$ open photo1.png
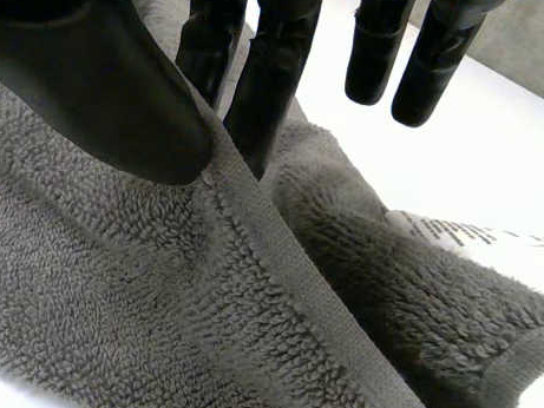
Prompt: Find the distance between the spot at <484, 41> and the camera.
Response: about 27.0 inches

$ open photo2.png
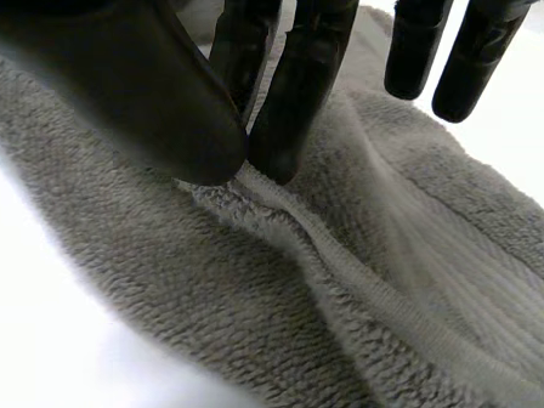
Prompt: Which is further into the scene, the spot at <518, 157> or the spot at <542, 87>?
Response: the spot at <542, 87>

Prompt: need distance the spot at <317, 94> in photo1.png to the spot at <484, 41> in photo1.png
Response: about 13.3 inches

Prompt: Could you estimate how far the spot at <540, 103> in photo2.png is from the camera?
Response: about 18.6 inches

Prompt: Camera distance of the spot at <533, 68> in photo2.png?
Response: about 20.2 inches

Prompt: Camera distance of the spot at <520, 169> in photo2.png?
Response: about 16.1 inches

